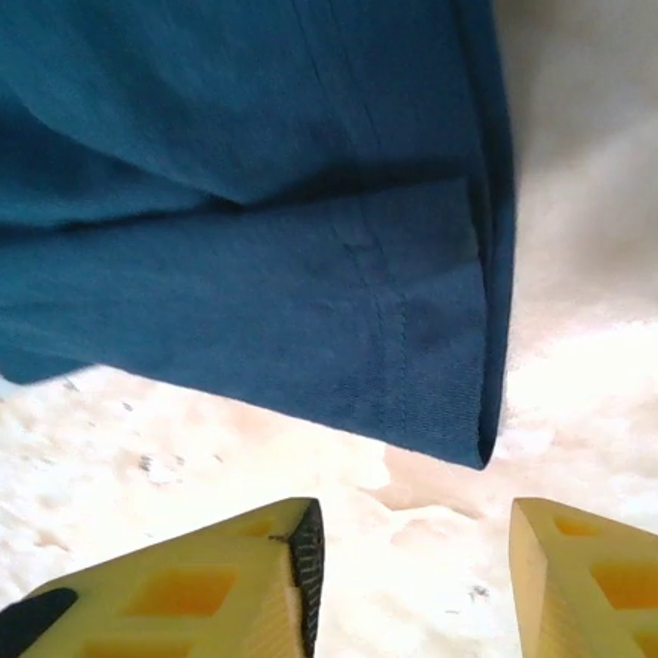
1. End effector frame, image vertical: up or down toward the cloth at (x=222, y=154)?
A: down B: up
B
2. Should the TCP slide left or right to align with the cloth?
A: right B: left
B
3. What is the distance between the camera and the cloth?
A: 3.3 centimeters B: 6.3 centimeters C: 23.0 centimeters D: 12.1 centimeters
D
